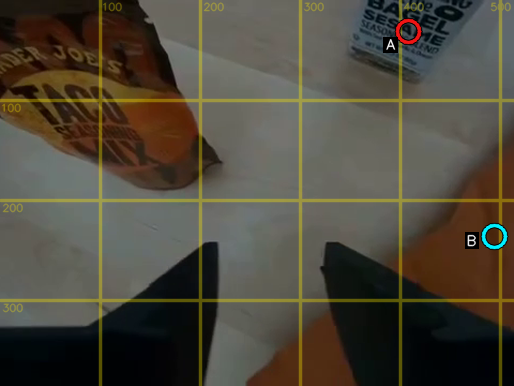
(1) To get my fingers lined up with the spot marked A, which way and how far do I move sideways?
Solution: The lateral move that lines the hand up with the spot marked A is 6.1 centimeters right.
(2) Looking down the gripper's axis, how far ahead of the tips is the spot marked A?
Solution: The forward distance from the fingertips along the gripper's pointing direction to the spot marked A is 6.6 centimeters.
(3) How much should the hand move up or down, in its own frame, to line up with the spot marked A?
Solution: The gripper's vertical error to the spot marked A, expressed in its own frame, is 6.8 centimeters up.
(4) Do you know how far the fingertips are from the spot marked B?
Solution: The separation between the fingertips and the spot marked B measures 11.0 centimeters.
